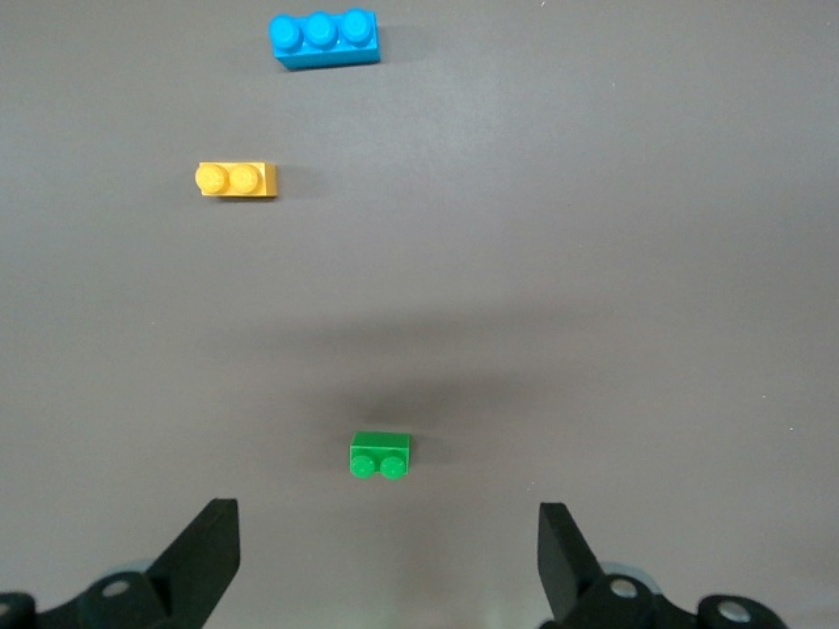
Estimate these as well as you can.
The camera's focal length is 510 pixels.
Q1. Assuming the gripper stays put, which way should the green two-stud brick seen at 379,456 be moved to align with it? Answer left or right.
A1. Right

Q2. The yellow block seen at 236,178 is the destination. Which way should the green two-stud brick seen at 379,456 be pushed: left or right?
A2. Left

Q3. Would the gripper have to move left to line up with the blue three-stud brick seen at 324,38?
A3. Yep

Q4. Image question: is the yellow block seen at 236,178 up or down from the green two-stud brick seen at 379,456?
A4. Up

